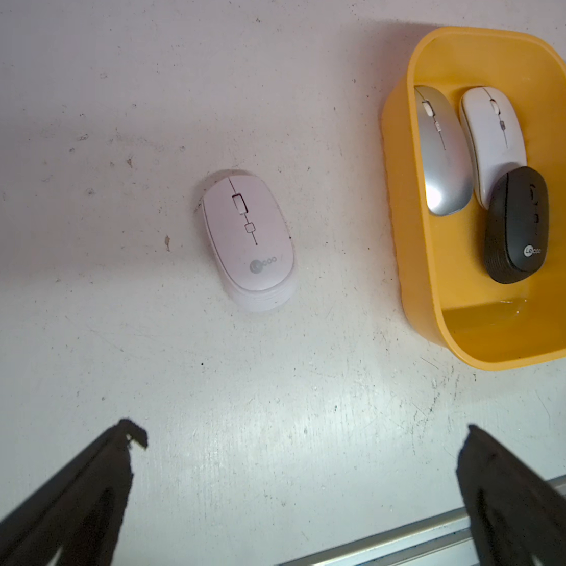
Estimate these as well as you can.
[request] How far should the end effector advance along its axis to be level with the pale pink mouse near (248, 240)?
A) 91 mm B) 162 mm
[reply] B
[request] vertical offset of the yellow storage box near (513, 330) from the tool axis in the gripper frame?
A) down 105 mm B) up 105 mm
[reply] A
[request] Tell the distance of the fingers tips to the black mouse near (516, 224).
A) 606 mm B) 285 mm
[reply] B
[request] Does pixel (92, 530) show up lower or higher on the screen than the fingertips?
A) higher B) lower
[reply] B
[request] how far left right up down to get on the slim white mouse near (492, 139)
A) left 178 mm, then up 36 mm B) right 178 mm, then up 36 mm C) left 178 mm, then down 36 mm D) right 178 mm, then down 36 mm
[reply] B
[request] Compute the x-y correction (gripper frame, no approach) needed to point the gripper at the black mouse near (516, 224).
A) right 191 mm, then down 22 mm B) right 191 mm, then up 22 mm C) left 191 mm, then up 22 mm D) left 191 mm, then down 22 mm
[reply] A
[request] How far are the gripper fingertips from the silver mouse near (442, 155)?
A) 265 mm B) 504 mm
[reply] A
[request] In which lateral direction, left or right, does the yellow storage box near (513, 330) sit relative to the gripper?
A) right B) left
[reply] A
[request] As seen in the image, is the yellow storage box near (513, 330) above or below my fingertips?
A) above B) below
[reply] A
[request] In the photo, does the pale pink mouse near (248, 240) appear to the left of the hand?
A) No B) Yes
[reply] B
